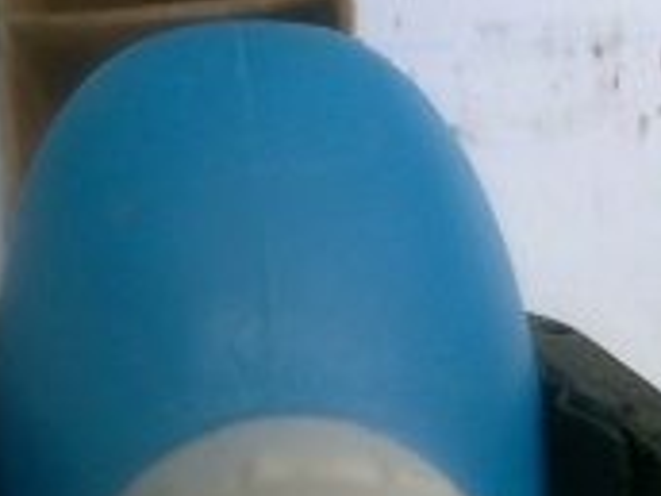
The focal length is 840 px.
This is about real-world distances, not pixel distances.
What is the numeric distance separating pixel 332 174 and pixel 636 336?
1.280 feet

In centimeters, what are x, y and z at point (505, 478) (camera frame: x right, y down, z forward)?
(1.7, 2.3, 8.5)

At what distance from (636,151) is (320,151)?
377mm

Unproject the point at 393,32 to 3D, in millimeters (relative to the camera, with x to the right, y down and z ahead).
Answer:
(27, -99, 409)

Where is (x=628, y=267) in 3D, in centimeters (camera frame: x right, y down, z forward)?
(14.0, 1.0, 44.0)

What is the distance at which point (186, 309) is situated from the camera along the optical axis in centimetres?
7.6

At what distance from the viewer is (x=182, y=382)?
2.89 inches

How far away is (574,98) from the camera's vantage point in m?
0.427

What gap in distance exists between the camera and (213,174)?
3.27 inches

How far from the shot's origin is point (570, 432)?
0.090m

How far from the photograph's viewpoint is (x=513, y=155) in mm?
425

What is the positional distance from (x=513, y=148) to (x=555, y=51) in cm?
4.7

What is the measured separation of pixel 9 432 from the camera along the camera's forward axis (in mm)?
78

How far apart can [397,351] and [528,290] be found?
36.4 centimetres

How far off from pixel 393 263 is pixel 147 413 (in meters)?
0.028

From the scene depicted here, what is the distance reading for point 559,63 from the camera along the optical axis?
42.5cm

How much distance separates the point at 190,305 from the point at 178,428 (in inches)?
0.45

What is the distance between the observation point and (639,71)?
43.2 cm
